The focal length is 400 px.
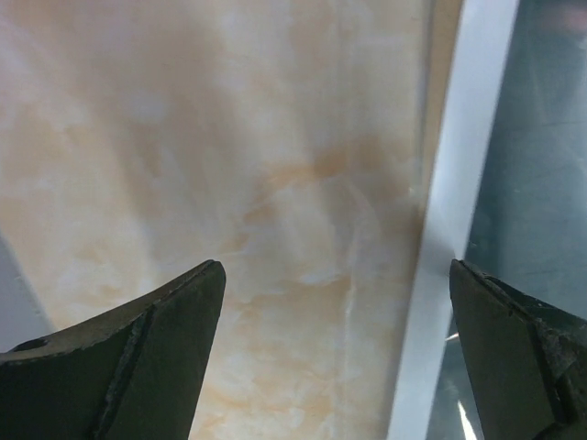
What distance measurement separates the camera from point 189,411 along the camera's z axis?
0.120 m

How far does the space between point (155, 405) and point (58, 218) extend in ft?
0.379

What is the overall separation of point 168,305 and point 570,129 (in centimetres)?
13.6

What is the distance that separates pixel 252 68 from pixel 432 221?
8.5 centimetres

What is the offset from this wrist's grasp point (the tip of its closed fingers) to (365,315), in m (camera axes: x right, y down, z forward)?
(0.014, 0.021, 0.015)

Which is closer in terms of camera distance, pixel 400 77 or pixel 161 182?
pixel 400 77

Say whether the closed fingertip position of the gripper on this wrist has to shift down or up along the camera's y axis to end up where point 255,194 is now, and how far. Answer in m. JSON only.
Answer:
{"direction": "up", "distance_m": 0.029}

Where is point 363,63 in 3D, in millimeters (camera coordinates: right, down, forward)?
(24, -54, 134)

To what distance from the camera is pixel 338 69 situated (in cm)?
13.6

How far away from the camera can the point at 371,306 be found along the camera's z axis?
0.162m

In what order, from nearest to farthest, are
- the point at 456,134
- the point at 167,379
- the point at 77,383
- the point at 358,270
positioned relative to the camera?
1. the point at 77,383
2. the point at 167,379
3. the point at 456,134
4. the point at 358,270

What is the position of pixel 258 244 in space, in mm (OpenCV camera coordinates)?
(-14, 10, 164)

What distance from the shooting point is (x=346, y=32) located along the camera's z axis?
13.2 centimetres

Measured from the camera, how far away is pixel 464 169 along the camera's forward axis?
135mm

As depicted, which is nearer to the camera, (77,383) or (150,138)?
(77,383)

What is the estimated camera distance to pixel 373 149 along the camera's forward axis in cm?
14.2

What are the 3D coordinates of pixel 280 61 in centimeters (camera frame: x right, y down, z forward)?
(-0.4, -5.6, 14.0)

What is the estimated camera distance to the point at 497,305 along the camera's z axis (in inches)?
3.95

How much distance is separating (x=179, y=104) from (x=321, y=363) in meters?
0.122

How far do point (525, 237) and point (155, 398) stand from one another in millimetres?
129

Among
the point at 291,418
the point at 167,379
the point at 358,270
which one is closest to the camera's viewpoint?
the point at 167,379

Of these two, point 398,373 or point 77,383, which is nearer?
point 77,383

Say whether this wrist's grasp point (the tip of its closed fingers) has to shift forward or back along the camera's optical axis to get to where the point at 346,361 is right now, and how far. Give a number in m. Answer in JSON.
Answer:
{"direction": "forward", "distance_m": 0.024}

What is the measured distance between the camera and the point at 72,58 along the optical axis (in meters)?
0.157

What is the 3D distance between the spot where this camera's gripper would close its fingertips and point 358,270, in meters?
0.014

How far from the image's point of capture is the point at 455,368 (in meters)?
0.158
